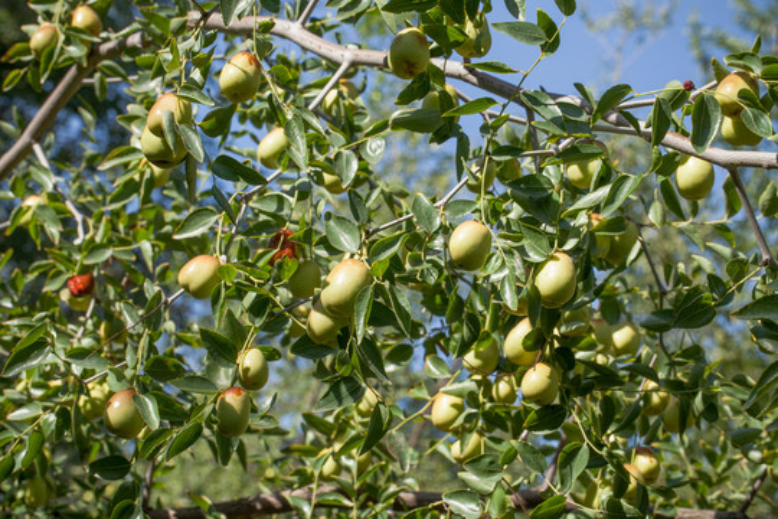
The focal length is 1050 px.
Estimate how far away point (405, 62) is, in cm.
68.3
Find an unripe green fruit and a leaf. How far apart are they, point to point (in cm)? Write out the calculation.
Unripe green fruit: at (345, 287), depth ≈ 63.2 cm
Leaf: at (705, 121), depth ≈ 62.8 cm
Difference across the image ≈ 23.7 cm
Depth difference = 63.2 − 62.8 = 0.4 cm
Total distance = √(difference across the image² + depth difference²) = √(23.7² + 0.4²) = 23.7 cm
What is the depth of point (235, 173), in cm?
71.1
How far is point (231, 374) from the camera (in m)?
0.679
